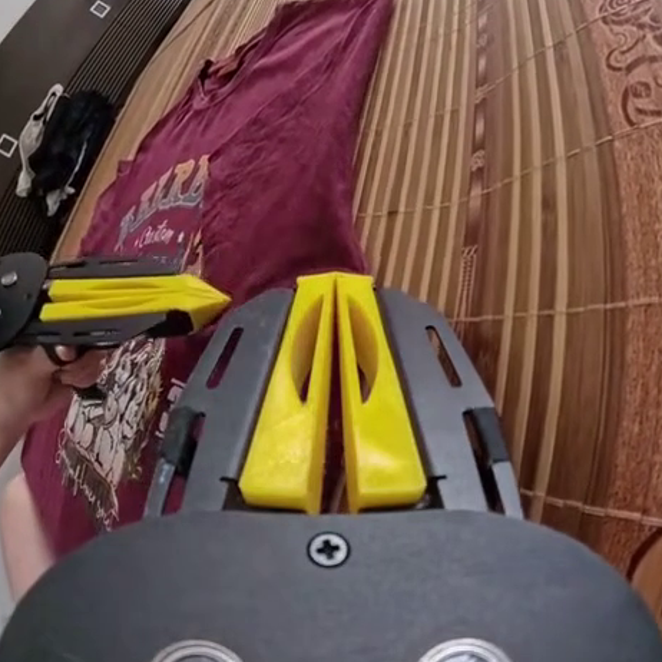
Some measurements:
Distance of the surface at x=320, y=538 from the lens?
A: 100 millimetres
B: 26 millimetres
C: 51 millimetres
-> C
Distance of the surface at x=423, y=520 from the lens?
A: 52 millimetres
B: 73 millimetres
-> A
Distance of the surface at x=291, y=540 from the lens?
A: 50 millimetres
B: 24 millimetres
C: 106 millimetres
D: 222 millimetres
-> A
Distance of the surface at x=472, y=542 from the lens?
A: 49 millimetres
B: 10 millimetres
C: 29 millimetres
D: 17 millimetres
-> A
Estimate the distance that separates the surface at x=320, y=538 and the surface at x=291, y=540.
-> 4 millimetres.
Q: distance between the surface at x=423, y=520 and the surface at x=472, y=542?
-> 7 millimetres.
